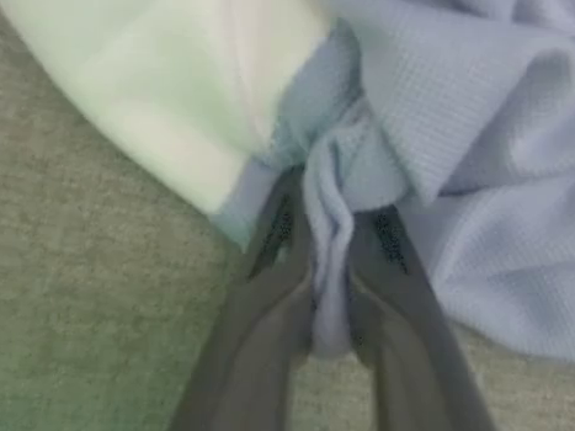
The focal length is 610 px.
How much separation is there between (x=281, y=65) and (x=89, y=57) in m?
0.029

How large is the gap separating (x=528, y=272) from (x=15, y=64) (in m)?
0.090

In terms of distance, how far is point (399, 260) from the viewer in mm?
83

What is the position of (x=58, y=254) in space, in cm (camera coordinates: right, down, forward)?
(-3.5, 0.6, 9.5)

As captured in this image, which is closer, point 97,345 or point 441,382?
point 441,382

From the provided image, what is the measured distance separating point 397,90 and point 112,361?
60 mm

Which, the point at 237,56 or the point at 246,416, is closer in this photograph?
the point at 246,416

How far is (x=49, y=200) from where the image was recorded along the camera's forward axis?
0.308 feet

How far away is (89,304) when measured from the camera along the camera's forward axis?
0.315ft

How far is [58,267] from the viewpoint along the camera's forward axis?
0.095 meters

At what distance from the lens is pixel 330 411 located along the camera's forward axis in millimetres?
105

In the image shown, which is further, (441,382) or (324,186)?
(324,186)

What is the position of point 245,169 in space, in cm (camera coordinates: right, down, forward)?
(-0.7, -0.8, 9.5)

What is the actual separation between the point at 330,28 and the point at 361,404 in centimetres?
6.3

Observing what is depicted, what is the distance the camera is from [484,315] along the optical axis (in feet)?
0.338

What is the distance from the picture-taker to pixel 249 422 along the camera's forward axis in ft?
0.215

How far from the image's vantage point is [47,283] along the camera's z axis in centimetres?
9.4

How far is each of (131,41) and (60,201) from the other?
1.07 inches

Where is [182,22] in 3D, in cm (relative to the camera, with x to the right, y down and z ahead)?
(-1.5, -2.8, 8.5)

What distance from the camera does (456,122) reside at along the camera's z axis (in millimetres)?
83
